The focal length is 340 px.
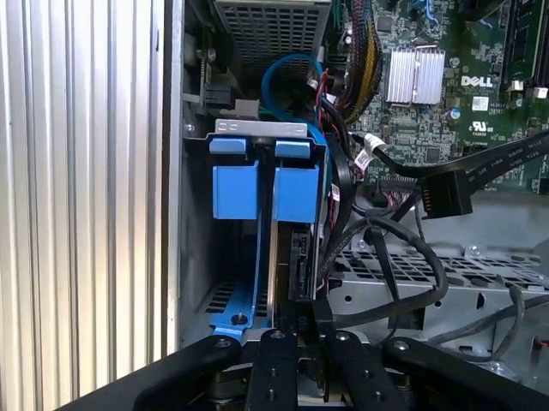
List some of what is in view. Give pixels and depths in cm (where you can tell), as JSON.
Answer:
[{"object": "wide black connector", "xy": [446, 195], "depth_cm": 10.4}, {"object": "disk wire", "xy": [300, 311]}]

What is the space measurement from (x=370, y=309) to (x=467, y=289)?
0.067 metres

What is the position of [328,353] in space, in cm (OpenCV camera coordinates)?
(1.7, 4.7, 10.9)

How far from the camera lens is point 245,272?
0.963 feet

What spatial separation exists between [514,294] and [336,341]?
0.442 feet

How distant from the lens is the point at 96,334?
0.344 meters

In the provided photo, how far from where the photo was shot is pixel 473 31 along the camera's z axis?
0.911ft

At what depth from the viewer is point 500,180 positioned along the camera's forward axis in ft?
0.966

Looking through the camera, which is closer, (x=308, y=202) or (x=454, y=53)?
(x=308, y=202)

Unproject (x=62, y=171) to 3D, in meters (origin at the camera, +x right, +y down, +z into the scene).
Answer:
(-0.206, -0.036, 0.325)

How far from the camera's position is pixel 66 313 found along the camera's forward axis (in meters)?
0.342

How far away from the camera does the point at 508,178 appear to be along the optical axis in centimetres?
29.4

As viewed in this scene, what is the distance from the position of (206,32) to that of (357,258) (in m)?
0.200

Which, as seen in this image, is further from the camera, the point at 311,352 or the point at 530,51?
the point at 530,51

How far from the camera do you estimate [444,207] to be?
0.105 m

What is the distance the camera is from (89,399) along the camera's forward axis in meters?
0.081

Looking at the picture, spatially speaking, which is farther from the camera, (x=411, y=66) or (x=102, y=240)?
(x=102, y=240)

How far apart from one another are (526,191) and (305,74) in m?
0.223
